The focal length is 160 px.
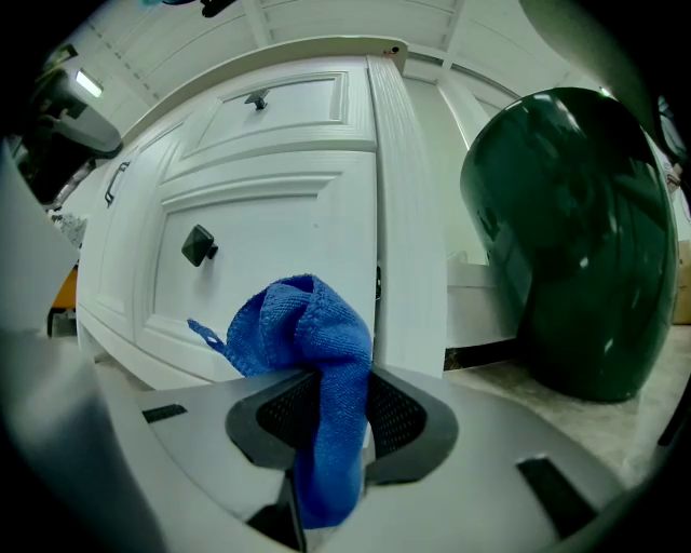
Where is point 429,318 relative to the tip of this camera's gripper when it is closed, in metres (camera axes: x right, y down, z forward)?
(0.070, -0.027, 0.006)

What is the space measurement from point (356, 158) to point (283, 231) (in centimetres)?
9.3

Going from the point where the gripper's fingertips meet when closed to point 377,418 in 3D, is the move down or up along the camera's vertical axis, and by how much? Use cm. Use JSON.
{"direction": "down", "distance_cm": 3.0}

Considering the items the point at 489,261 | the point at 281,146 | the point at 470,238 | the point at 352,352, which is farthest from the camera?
the point at 470,238

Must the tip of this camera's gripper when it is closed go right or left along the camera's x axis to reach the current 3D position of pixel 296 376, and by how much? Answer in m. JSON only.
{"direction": "left", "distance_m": 0.019}

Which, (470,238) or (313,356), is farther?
(470,238)

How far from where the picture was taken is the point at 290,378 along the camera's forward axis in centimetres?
7.5

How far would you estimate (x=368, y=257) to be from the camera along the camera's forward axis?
118 millimetres

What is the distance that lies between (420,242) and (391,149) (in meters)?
0.096

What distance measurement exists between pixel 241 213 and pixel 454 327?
738 mm

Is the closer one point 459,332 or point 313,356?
point 313,356

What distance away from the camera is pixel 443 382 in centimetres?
6.7

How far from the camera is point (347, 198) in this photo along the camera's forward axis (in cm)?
12.3

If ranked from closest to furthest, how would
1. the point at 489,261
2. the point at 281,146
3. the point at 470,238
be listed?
the point at 281,146
the point at 489,261
the point at 470,238

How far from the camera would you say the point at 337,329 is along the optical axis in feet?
0.285

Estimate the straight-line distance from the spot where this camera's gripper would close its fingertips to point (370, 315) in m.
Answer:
0.040

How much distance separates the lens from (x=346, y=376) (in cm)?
8.5

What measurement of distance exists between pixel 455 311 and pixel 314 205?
0.678m

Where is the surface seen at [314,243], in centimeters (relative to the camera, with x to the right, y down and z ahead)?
(-2.3, -3.1, 12.3)

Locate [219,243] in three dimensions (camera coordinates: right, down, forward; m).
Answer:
(-0.116, -0.037, 0.128)

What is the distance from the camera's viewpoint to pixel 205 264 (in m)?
0.127

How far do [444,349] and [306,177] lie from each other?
18.1 centimetres

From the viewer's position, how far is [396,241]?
11.8 cm

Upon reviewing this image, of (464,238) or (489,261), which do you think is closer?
(489,261)

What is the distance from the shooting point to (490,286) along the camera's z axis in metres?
0.584

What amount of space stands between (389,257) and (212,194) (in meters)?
0.182

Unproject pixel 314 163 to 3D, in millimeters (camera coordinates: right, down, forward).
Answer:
(-27, -107, 126)
